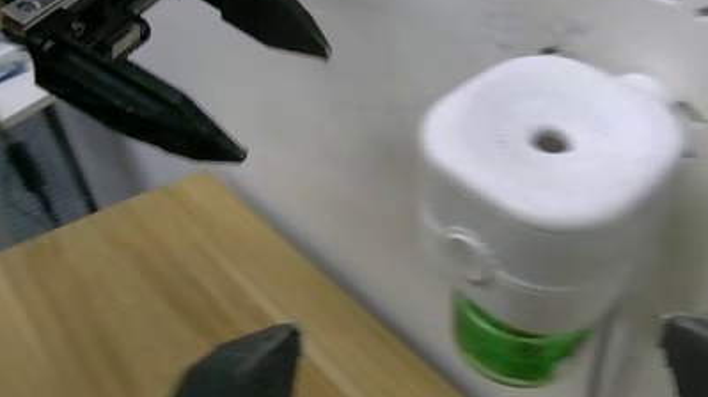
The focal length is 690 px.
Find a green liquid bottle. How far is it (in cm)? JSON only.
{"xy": [515, 342], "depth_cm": 19.7}
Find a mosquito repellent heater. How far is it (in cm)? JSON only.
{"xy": [549, 210], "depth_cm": 15.2}
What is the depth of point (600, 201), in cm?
15.3
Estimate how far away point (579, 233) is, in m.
0.154
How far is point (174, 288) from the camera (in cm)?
50.7
